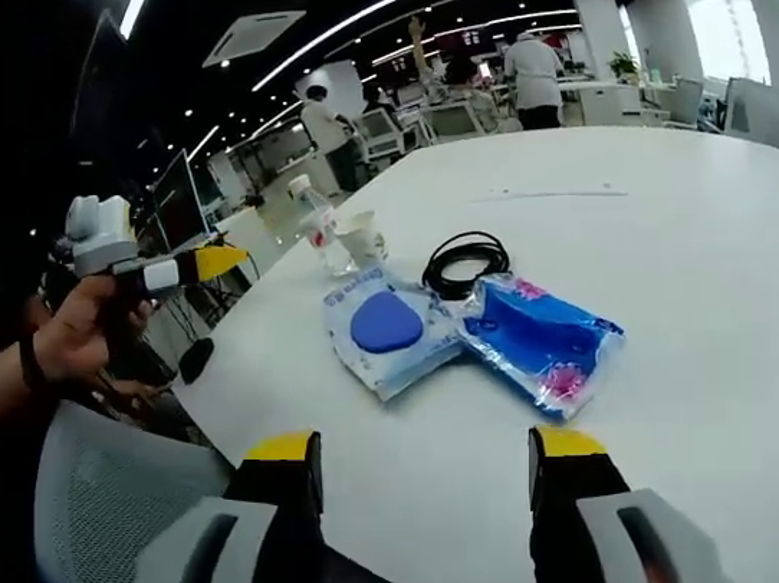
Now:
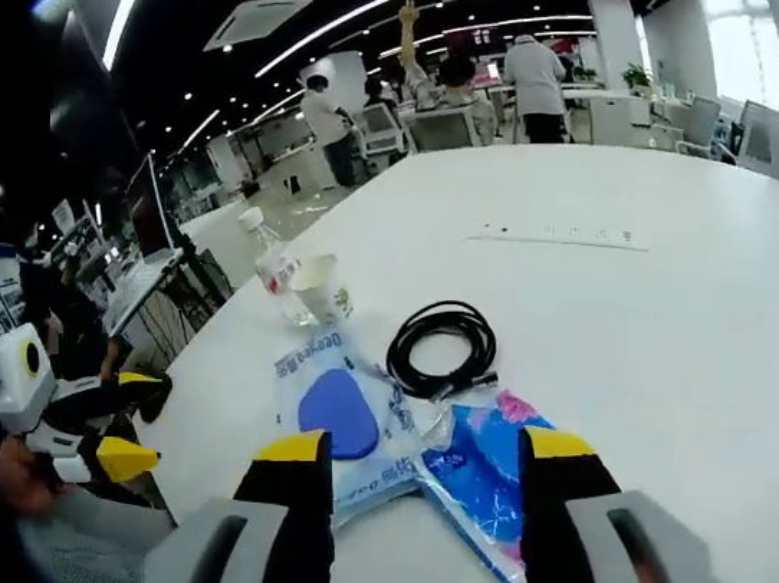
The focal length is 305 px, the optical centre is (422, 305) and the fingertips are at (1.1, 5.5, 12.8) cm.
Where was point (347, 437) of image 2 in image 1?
[396, 333]
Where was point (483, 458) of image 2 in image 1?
[514, 315]
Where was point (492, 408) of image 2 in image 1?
[512, 289]
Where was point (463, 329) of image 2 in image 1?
[482, 252]
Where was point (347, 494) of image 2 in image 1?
[401, 371]
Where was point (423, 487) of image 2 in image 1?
[466, 346]
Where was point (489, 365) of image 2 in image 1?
[505, 269]
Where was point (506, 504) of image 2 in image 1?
[534, 347]
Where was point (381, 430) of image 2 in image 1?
[425, 322]
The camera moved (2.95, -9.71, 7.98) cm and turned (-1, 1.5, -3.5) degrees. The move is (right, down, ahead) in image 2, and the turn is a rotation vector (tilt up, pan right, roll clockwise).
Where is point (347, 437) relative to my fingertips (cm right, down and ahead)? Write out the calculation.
Match in image 1: (396, 333)
Lens distortion: too large to triangulate
Depth by eye ≈ 24.7 cm
Right of the camera ≈ -6.7 cm
Down from the camera ≈ 11.7 cm
Offset = (right, down, depth) - fingertips = (-6.7, 11.7, 24.7) - (1.1, 5.5, 12.8) = (-7.8, 6.2, 11.9) cm
Between the fingers? no
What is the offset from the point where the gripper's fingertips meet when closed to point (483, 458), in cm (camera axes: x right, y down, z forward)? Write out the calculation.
Match in image 1: (514, 315)
Lens distortion: too large to triangulate
Depth by eye ≈ 18.3 cm
Right of the camera ≈ 4.1 cm
Down from the camera ≈ 10.3 cm
Offset = (right, down, depth) - fingertips = (4.1, 10.3, 18.3) - (1.1, 5.5, 12.8) = (3.0, 4.8, 5.5) cm
Between the fingers? no
